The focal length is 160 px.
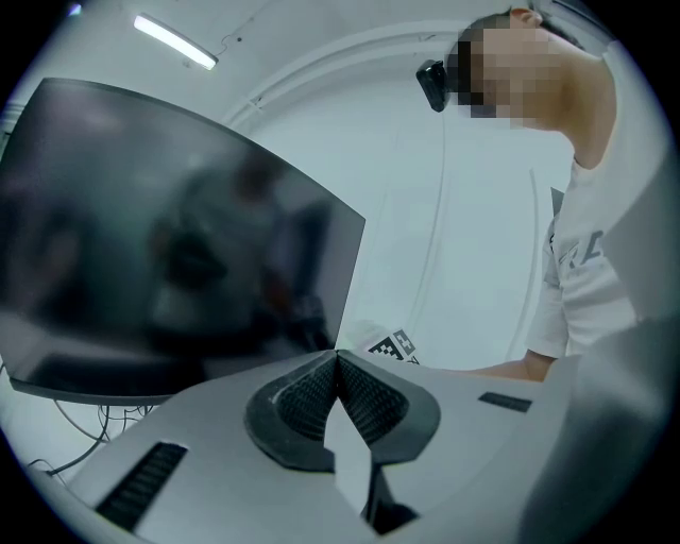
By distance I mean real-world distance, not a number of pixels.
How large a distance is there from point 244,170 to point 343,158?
3.711 feet

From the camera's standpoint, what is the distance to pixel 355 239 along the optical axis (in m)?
0.360

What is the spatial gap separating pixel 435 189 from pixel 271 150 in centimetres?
183.8

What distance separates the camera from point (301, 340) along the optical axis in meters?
0.291

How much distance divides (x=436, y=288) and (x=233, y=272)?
787mm

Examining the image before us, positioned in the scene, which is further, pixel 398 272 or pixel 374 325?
pixel 398 272

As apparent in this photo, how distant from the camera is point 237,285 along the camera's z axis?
185 millimetres

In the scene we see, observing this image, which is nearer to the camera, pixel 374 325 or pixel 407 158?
pixel 374 325

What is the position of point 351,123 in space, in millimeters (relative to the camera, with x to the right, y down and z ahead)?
(118, -1203, 1029)

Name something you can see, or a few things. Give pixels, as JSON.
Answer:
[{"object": "screen", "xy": [160, 245]}]

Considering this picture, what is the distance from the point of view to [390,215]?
83.1 cm

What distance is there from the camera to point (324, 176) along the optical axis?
1.100m

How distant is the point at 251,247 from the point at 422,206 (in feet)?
2.764

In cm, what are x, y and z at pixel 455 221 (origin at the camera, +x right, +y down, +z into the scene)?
(57.4, -24.3, 65.7)

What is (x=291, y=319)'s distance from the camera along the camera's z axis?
0.865 feet

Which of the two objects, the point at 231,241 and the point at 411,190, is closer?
the point at 231,241

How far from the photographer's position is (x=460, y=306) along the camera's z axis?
0.620 metres

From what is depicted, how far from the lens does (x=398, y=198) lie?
813mm
